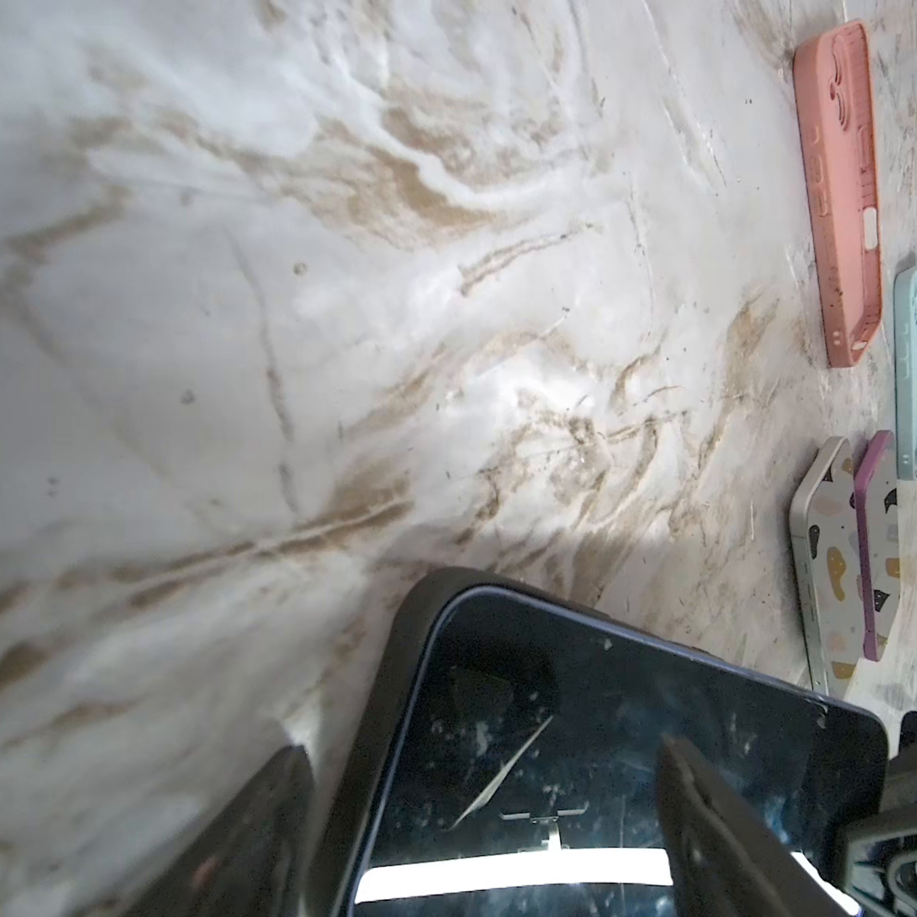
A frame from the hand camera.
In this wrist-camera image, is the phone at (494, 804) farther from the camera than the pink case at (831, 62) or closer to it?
closer
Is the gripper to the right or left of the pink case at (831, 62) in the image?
left
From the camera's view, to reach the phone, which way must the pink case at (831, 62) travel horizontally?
left
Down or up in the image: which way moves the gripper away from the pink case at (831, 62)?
down
